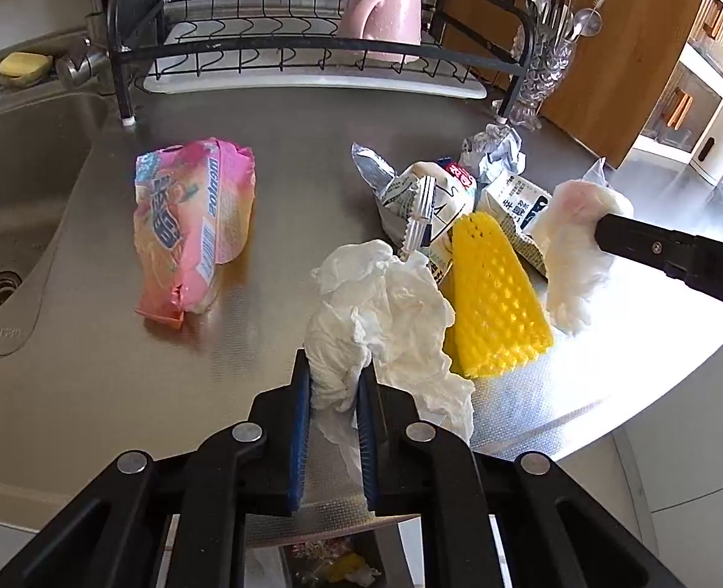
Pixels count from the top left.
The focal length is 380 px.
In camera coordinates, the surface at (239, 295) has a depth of 20.0cm.
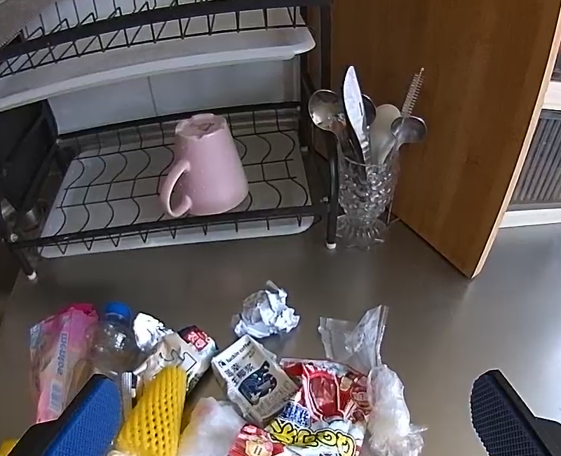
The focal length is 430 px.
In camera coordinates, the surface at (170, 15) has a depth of 31.4cm.
